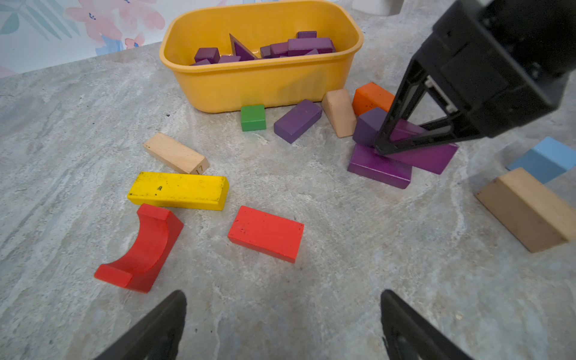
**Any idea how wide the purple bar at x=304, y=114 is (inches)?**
1.3 in

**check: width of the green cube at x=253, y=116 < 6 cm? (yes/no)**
yes

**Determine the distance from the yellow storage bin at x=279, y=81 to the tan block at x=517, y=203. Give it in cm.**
25.0 cm

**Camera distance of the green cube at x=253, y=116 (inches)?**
9.8 in

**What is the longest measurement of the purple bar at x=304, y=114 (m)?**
0.061 m

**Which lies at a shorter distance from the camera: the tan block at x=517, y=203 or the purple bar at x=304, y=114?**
the tan block

